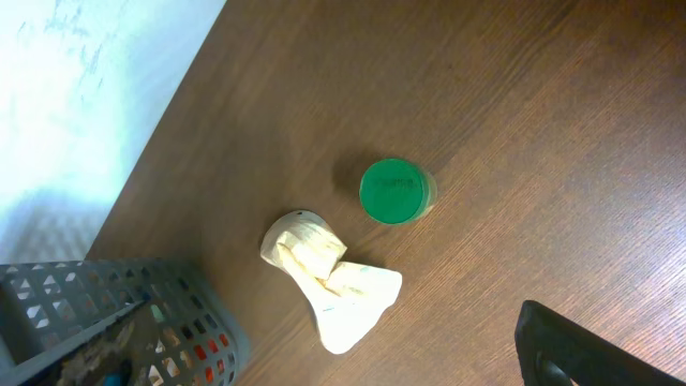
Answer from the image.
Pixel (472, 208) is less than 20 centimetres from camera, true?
No.
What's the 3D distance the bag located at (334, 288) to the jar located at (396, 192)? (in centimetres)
13.7
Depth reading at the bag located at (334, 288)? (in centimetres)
39.8
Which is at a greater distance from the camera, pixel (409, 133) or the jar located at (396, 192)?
pixel (409, 133)
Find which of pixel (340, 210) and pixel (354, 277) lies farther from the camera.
pixel (340, 210)
